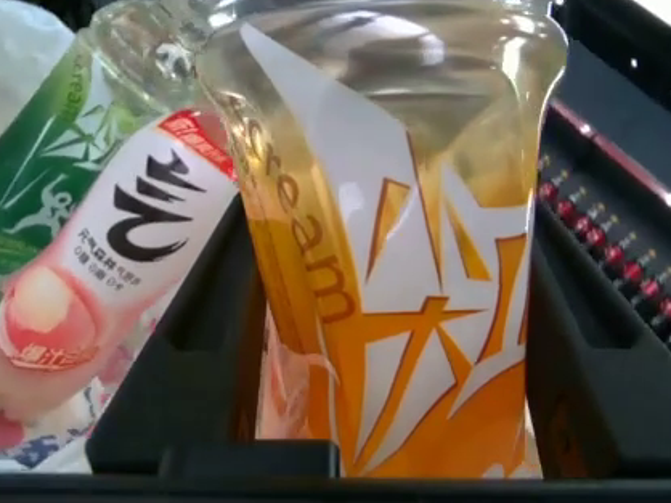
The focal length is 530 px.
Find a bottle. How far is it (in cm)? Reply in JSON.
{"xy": [61, 312], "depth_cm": 24.3}
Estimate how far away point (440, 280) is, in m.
0.08
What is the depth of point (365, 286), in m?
0.08
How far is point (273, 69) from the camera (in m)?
0.08
